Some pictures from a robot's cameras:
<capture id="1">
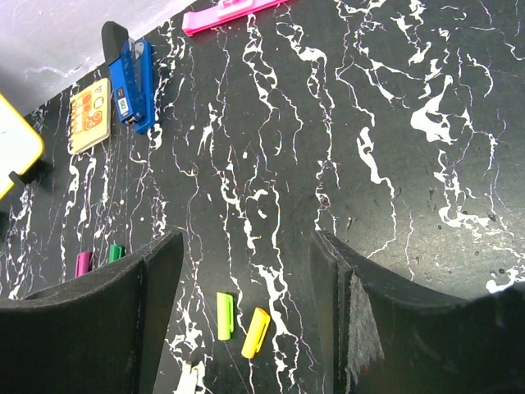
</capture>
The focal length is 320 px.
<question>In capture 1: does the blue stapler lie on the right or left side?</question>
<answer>left</answer>
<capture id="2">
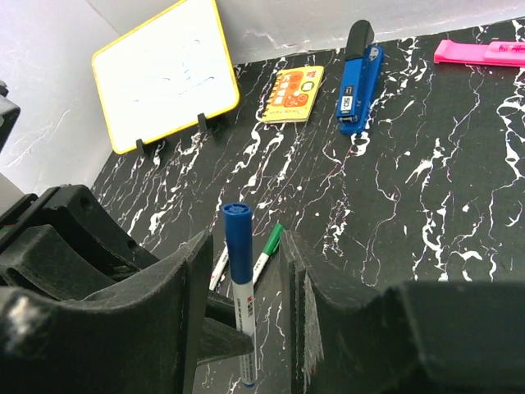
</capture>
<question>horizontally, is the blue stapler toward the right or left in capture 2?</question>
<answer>right</answer>
